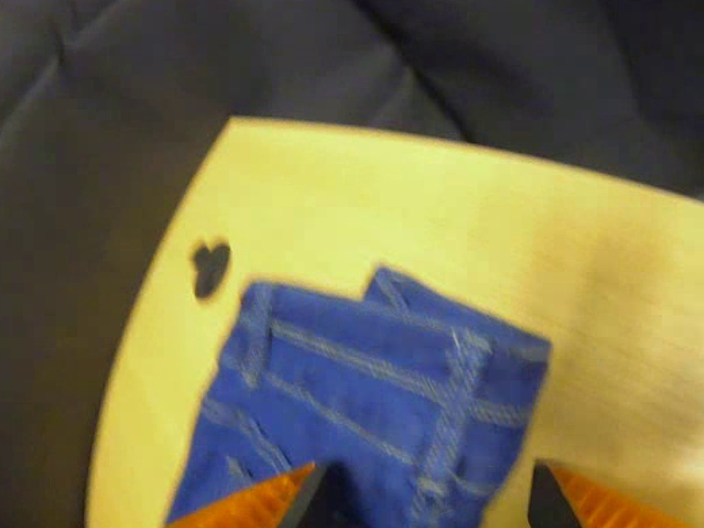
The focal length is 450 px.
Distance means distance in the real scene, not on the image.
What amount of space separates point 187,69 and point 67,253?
0.765ft

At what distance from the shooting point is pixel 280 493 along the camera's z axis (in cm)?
12.2

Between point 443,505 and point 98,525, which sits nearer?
point 443,505

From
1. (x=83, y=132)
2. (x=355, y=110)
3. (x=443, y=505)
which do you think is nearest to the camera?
(x=443, y=505)

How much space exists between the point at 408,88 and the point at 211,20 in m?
0.282

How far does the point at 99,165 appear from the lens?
36.1cm

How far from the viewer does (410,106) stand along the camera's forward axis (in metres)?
0.552

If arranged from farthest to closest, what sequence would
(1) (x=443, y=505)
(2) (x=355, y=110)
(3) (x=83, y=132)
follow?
(2) (x=355, y=110), (3) (x=83, y=132), (1) (x=443, y=505)

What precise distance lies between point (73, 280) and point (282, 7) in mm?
389

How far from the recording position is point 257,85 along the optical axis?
43.0 cm

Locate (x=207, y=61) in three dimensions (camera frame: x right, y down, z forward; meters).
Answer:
(-0.157, -0.235, 0.388)

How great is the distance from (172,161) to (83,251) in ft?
0.438

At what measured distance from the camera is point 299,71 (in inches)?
17.73

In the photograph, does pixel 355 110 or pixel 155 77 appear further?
pixel 355 110

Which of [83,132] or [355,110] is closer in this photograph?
[83,132]

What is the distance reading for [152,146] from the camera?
38.9 centimetres

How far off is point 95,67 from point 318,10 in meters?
0.261

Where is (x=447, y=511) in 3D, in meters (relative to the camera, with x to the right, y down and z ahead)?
(0.032, 0.104, 0.135)

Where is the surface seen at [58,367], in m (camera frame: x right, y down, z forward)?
(-0.320, 0.114, 0.376)

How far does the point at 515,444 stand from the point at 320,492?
0.241 ft

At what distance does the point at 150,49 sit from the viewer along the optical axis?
1.136 feet

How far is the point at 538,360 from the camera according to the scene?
14.6 cm

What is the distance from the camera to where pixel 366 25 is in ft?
1.550
